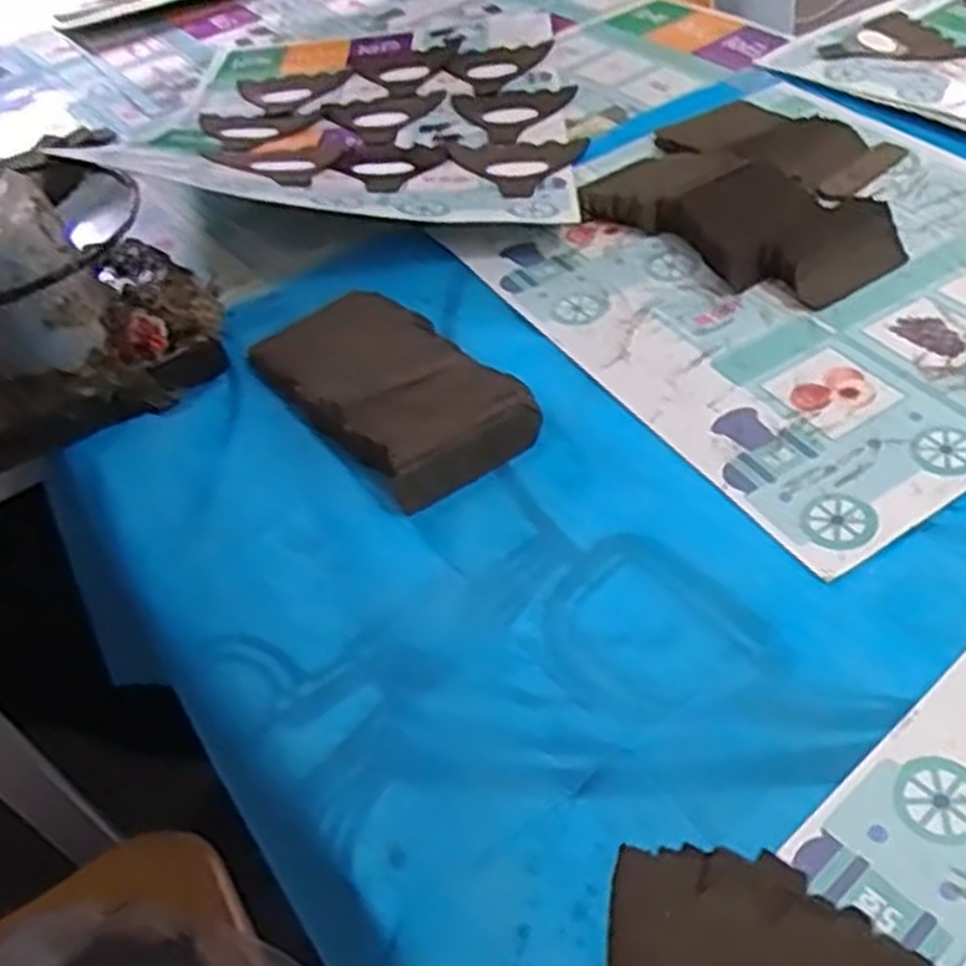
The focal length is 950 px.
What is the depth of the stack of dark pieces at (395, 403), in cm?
62.9
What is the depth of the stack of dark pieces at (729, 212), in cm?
74.9
